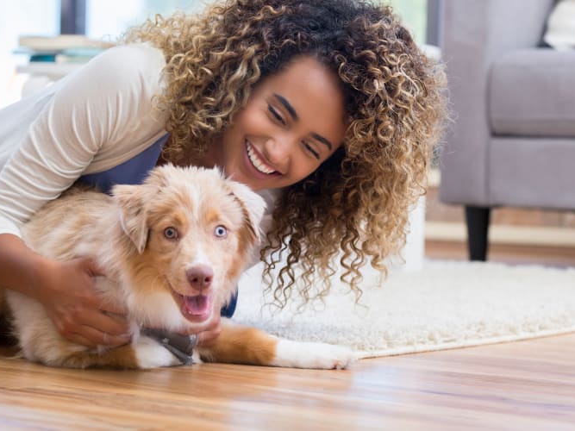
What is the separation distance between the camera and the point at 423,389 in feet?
4.93

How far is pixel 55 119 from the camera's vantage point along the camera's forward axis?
1.76m

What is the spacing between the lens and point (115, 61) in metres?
1.78

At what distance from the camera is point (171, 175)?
1529 millimetres

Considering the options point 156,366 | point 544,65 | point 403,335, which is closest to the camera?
point 156,366

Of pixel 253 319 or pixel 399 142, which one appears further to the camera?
pixel 253 319

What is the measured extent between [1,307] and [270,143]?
2.09 feet

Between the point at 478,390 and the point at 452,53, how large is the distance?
2180mm

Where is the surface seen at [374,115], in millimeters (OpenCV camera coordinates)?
(165, -191, 1794)

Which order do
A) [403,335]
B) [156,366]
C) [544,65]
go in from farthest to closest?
1. [544,65]
2. [403,335]
3. [156,366]

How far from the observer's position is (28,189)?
1.76m

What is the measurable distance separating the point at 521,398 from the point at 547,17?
2.65 m

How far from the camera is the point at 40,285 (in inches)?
63.7

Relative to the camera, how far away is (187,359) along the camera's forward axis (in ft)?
5.47

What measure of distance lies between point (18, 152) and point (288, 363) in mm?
644

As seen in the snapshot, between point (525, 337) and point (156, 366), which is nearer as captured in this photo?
point (156, 366)

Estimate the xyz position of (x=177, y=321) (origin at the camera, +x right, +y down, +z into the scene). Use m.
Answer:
(-0.19, 0.18, 1.61)

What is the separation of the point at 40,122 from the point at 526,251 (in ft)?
10.6

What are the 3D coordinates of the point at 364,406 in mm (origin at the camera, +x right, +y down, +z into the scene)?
(110, 274, 1358)

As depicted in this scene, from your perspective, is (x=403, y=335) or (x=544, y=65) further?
(x=544, y=65)

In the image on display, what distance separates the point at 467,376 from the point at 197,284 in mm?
519

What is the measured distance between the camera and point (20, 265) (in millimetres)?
1633

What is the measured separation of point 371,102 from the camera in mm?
1792
